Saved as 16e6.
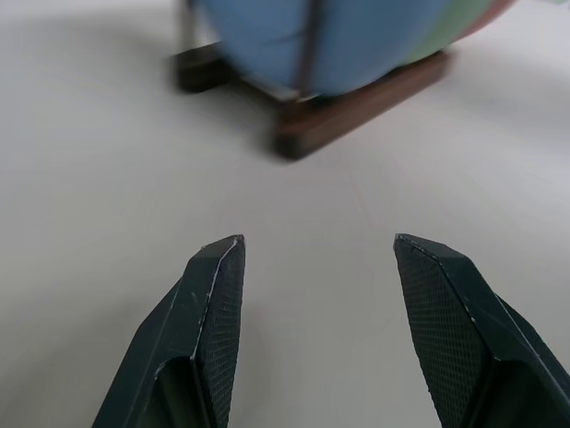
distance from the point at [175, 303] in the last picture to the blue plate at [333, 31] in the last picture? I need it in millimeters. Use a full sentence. distance from the point at [175, 303] in the last picture to the blue plate at [333, 31] in the last picture is roughly 146 millimeters
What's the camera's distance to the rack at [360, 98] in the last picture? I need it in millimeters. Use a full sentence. From where the picture was taken, the rack at [360, 98] in the last picture is about 236 millimeters away.
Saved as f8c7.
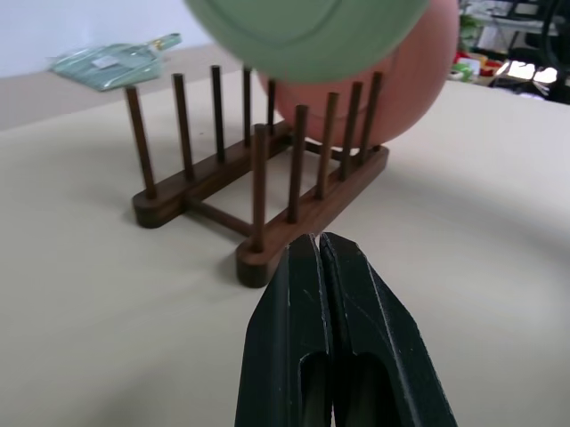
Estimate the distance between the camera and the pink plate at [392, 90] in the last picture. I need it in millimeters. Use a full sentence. The picture puts the pink plate at [392, 90] in the last picture at a depth of 275 millimeters.
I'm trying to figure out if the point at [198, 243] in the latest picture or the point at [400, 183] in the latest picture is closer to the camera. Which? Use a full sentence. Of the two, the point at [198, 243] in the latest picture and the point at [400, 183] in the latest picture, the one nearest the camera is the point at [198, 243] in the latest picture.
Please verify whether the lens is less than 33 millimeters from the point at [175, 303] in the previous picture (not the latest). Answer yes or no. No
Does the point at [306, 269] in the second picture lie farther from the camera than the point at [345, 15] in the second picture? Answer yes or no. No
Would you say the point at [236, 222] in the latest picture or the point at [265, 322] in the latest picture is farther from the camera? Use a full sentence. Of the two, the point at [236, 222] in the latest picture and the point at [265, 322] in the latest picture, the farther is the point at [236, 222] in the latest picture.
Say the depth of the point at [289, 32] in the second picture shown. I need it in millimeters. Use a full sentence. The z-distance from the camera to the point at [289, 32] in the second picture shown is 214 millimeters.
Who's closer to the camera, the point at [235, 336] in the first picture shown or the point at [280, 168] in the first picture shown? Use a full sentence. From the camera's viewpoint, the closer of the point at [235, 336] in the first picture shown and the point at [280, 168] in the first picture shown is the point at [235, 336] in the first picture shown.
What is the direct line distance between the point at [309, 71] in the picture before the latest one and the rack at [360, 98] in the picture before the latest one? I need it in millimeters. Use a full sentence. Taking depth into account, the point at [309, 71] in the picture before the latest one and the rack at [360, 98] in the picture before the latest one are 58 millimeters apart.
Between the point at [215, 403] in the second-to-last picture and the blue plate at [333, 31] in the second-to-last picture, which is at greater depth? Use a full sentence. Given the point at [215, 403] in the second-to-last picture and the blue plate at [333, 31] in the second-to-last picture, the farther one from the lens is the blue plate at [333, 31] in the second-to-last picture.
